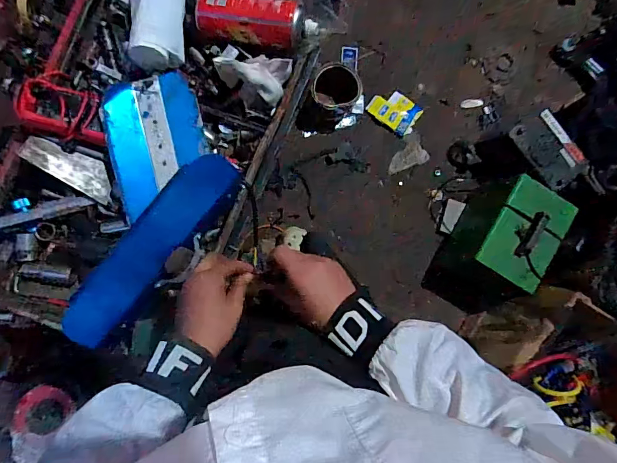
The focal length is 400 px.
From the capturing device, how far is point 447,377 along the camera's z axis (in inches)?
15.34

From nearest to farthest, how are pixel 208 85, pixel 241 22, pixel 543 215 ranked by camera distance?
pixel 241 22 → pixel 208 85 → pixel 543 215

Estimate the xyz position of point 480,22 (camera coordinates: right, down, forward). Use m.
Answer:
(0.603, -0.731, 1.410)

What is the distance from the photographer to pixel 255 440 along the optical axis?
0.229 m

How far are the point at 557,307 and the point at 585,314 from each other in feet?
0.243

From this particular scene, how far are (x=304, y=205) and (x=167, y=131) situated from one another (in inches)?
32.80

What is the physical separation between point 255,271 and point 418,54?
1303 mm

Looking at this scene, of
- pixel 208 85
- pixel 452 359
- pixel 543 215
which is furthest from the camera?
pixel 543 215

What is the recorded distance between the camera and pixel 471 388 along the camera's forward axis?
38.1 cm

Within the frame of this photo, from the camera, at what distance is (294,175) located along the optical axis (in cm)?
139.2

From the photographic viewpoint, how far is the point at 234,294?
475mm

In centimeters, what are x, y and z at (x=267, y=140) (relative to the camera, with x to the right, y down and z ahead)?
(-6.8, -14.9, 65.5)

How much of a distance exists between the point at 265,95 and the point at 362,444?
53.6cm

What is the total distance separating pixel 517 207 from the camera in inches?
46.37

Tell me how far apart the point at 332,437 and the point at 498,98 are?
4.889 feet

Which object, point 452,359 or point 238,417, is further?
point 452,359

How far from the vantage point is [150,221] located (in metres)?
0.418

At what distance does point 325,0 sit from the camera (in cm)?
60.5

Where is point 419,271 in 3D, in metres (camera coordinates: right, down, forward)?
(0.394, 0.141, 1.433)

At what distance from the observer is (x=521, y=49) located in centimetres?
155.0

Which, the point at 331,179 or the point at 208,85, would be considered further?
the point at 331,179

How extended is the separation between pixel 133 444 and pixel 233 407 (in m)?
0.146
